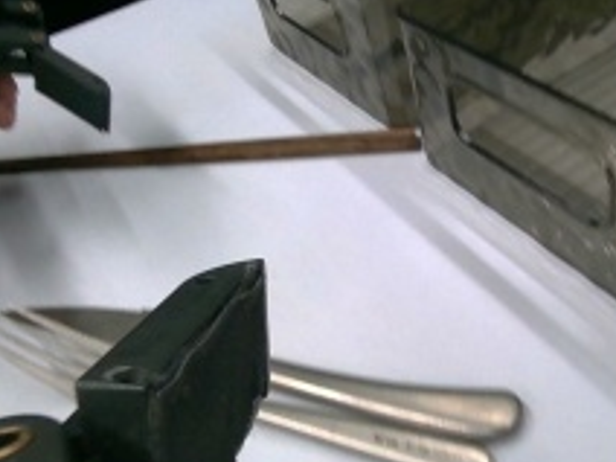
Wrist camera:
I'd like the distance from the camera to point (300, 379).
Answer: 22.5 cm
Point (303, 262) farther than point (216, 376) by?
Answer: 19.7 cm
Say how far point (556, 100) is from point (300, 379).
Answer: 12.8 cm
